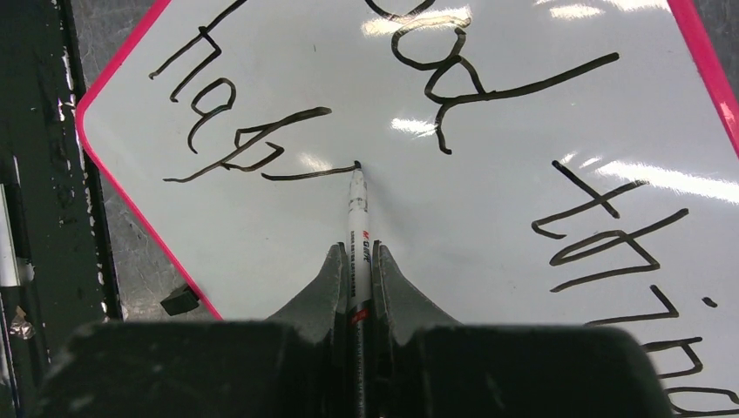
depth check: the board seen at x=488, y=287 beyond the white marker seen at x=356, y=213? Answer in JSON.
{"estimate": true}
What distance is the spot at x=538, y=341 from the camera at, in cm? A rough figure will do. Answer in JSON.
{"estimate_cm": 3}
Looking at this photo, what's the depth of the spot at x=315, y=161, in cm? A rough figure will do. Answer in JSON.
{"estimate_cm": 19}
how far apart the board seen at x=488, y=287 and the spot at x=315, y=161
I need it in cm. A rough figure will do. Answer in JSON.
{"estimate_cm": 11}
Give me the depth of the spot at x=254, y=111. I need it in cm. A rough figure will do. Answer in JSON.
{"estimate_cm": 19}
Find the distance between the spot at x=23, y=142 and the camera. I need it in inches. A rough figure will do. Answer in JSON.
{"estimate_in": 10}
